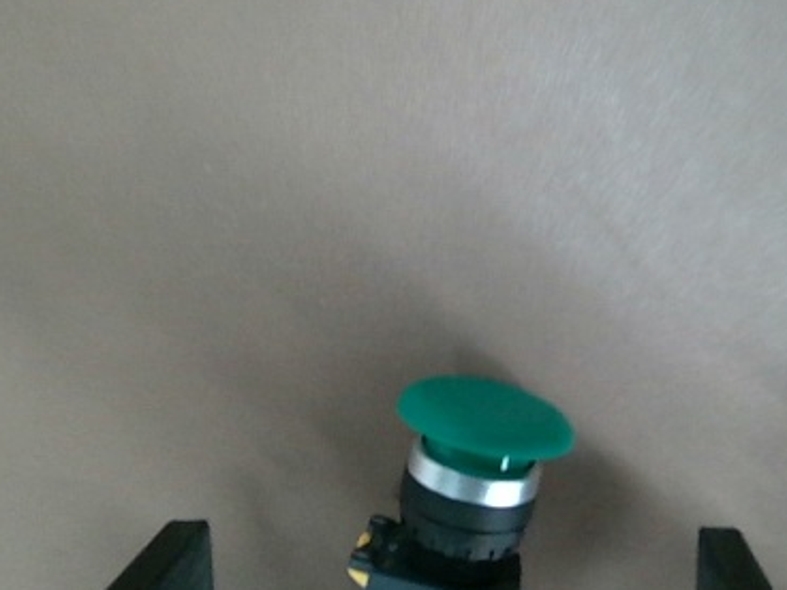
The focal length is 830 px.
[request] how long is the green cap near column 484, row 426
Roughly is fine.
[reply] It's 4 cm long.
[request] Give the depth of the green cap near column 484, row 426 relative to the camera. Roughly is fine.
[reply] I'd say 17 cm.
